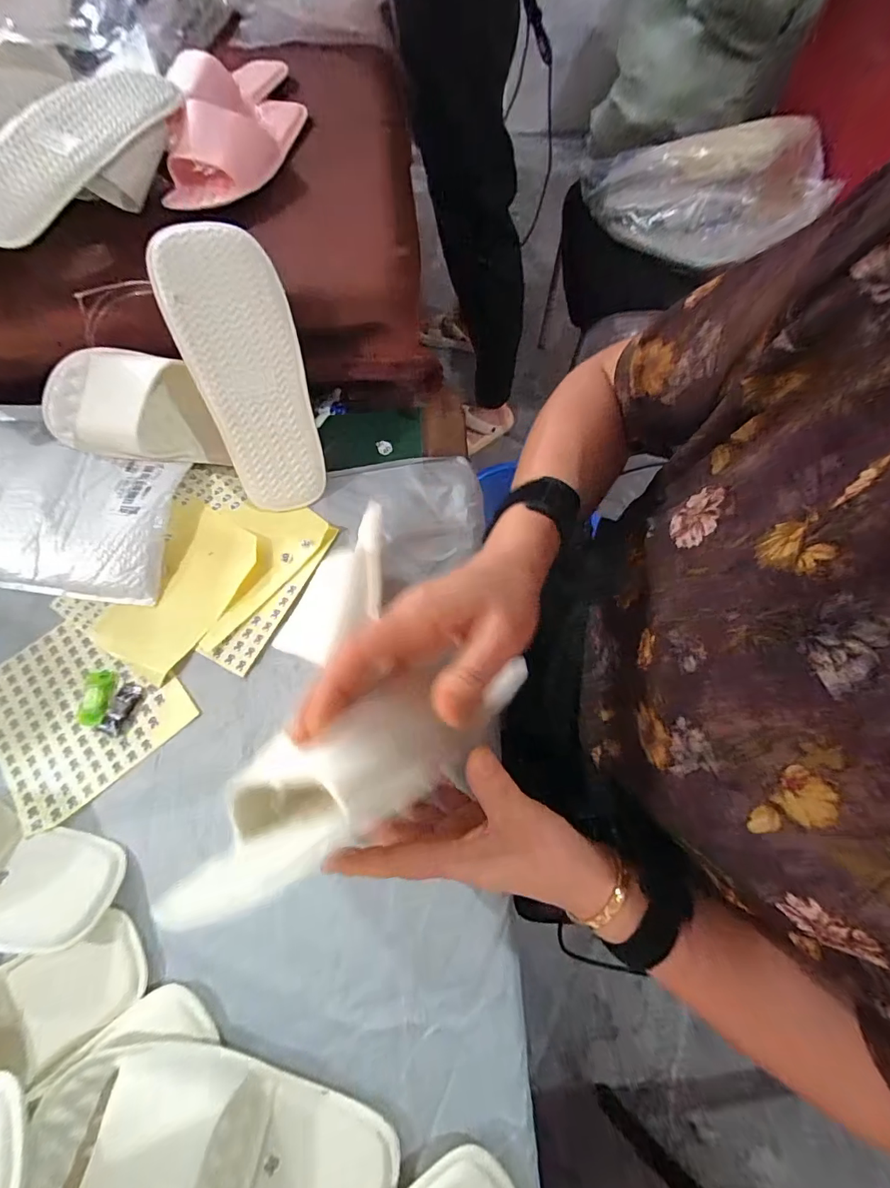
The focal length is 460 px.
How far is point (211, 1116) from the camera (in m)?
0.266
